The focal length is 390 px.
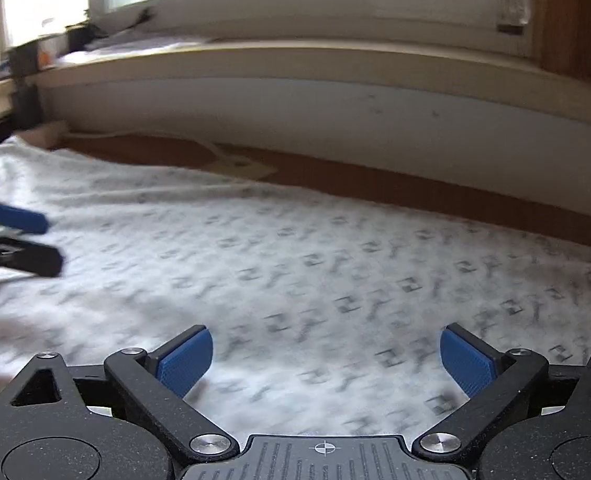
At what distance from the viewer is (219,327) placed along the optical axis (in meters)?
0.169

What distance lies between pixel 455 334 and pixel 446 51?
23.0 centimetres

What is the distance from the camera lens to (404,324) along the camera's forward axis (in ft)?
0.531

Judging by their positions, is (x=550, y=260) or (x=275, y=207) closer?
(x=550, y=260)

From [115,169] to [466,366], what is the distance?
333 millimetres

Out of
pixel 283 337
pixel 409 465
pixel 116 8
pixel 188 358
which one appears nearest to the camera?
pixel 409 465

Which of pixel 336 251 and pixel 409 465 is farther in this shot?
pixel 336 251

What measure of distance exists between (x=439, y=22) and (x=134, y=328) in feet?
1.021

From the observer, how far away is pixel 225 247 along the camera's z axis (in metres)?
0.224

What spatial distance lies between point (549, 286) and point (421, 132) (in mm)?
173

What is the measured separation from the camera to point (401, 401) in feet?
0.420

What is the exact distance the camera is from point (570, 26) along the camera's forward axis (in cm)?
19.6

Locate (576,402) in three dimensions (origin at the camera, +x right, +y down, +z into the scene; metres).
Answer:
(0.054, 0.032, 0.057)

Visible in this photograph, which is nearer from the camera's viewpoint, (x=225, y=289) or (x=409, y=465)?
(x=409, y=465)

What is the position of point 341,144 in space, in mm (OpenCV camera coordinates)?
(39, -83, 336)

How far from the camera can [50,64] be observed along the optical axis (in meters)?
0.447

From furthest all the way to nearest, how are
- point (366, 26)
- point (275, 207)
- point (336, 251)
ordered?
point (366, 26)
point (275, 207)
point (336, 251)

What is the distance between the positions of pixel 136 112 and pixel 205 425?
1.485ft

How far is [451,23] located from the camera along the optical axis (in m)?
0.269

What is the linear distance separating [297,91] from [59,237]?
228mm

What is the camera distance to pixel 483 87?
0.745ft

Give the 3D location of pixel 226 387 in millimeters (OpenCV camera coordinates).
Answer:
(-27, 55, 141)

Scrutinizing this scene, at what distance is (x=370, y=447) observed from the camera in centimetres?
5.6
